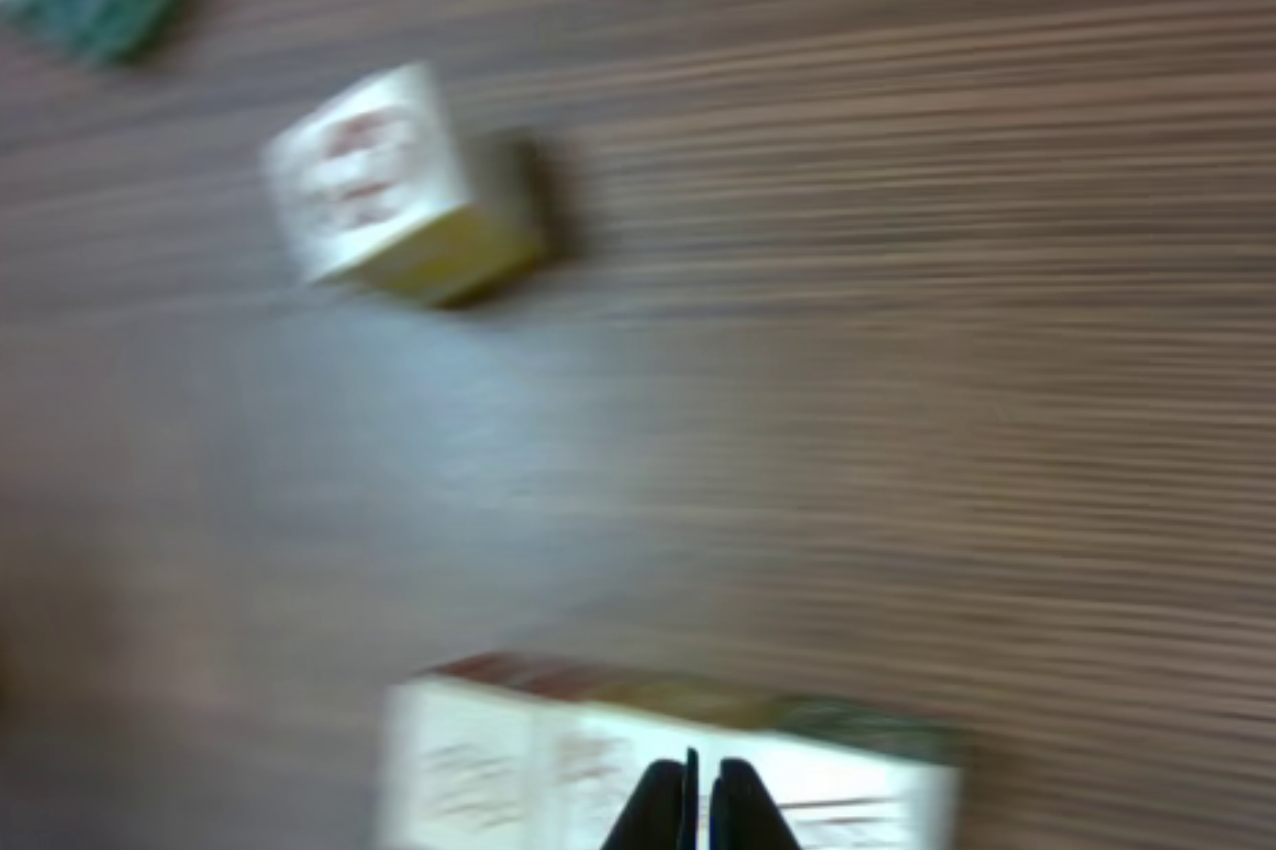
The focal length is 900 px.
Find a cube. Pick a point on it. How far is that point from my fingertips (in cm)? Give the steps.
Where the fingertips would meet: at (699, 801), depth ≈ 9.5 cm
Cube: at (400, 199), depth ≈ 15.5 cm
Forward = object depth - fingertip depth = 15.5 - 9.5 = 6.0 cm
Right of the fingertips ≈ -5.2 cm
Down from the fingertips ≈ -8.3 cm
Straight-line distance = √(forward² + right² + down²) = √(6.0² + (-5.2)² + (-8.3)²) = 11.5 cm
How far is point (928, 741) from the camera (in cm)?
15.1
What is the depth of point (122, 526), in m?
0.212
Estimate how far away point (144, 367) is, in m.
0.212
